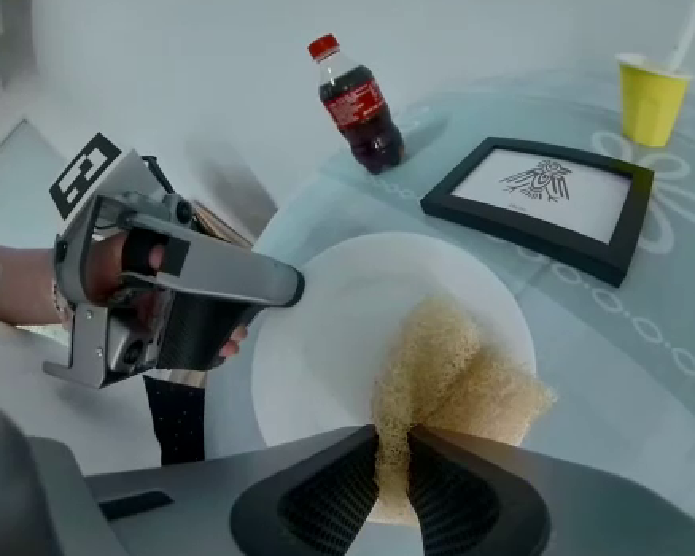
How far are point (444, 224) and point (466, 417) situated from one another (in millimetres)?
142

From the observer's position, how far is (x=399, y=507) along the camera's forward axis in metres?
0.08

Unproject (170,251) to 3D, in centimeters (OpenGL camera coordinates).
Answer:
(-9.3, 1.6, -11.8)

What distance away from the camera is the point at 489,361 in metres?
0.10

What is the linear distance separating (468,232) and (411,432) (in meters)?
0.14

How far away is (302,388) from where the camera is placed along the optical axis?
0.471 feet

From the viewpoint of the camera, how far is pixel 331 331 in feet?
0.48

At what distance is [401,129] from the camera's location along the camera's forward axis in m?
0.36

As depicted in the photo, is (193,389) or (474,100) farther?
(474,100)

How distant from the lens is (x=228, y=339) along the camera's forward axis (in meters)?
0.16

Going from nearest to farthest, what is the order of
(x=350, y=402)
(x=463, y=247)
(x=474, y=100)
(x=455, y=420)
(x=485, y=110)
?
(x=455, y=420) → (x=350, y=402) → (x=463, y=247) → (x=485, y=110) → (x=474, y=100)

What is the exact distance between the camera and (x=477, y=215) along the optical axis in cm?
15.1

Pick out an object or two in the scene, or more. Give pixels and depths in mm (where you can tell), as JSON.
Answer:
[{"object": "plate", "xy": [334, 324], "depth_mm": 147}, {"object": "tan sponge", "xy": [457, 372], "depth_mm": 102}, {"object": "yellow cup", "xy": [651, 97]}, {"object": "bottle", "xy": [358, 107], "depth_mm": 229}]

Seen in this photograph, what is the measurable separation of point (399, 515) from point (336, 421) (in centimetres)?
6.5

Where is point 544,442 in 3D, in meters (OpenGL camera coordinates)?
(0.085, -0.071, -0.069)

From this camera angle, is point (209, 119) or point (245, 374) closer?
point (245, 374)

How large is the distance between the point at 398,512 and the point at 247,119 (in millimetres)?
1208

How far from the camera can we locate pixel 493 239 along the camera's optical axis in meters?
0.15
